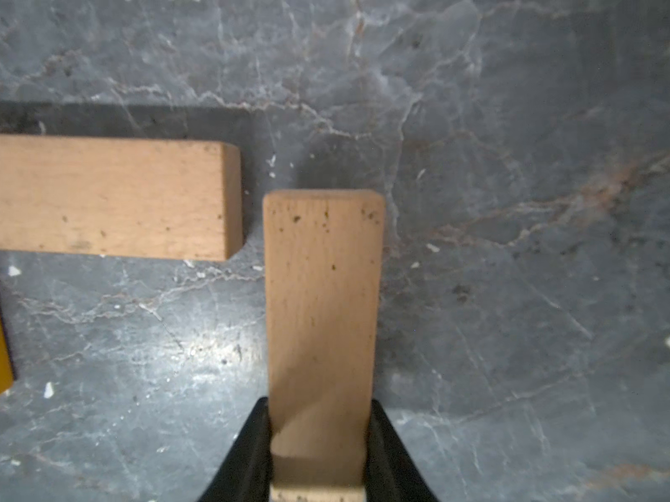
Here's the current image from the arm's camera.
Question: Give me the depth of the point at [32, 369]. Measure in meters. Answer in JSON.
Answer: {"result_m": 0.103}

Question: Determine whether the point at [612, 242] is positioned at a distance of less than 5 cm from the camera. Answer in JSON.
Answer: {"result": false}

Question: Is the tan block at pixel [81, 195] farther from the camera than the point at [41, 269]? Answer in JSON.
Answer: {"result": false}

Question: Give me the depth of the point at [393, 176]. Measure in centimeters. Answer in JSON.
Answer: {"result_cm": 8.8}

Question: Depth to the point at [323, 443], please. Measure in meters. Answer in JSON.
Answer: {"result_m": 0.081}

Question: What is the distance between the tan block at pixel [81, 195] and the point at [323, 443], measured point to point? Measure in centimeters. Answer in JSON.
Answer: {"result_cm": 9.4}

